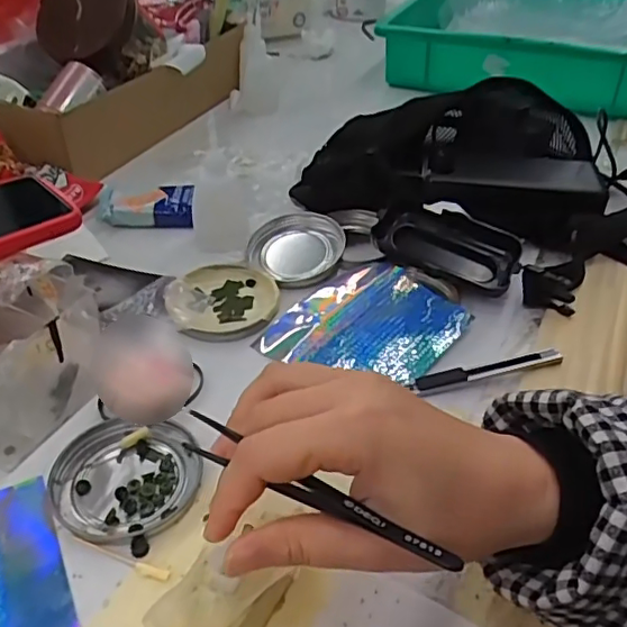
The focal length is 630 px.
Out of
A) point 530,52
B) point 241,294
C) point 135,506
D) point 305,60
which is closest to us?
point 135,506

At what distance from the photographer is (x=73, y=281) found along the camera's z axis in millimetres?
466

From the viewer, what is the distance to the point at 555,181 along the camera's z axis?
53.9 centimetres

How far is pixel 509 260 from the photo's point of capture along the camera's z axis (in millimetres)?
481

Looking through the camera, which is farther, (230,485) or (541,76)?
(541,76)

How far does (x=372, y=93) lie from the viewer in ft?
2.88

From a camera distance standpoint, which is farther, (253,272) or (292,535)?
(253,272)

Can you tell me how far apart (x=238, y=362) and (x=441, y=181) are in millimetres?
249

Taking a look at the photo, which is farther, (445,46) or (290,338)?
(445,46)

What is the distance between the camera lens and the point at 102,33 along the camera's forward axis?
1.969 ft

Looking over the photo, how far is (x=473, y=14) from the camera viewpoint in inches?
41.61

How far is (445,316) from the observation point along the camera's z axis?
44.4 cm

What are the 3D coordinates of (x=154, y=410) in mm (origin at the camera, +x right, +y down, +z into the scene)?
(-94, 57, 373)

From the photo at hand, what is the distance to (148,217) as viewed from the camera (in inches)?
21.49

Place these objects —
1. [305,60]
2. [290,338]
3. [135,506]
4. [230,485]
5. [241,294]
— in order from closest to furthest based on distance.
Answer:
[230,485] < [135,506] < [290,338] < [241,294] < [305,60]

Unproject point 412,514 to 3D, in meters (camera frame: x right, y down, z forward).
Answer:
(0.036, 0.073, 0.231)

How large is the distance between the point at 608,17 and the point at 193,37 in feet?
2.41

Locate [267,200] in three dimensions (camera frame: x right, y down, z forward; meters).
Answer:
(-0.041, -0.101, 0.561)

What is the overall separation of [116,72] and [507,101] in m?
0.38

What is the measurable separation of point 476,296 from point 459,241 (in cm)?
5.8

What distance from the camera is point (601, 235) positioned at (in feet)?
1.69

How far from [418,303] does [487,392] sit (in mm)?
81

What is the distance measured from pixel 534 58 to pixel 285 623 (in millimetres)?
680
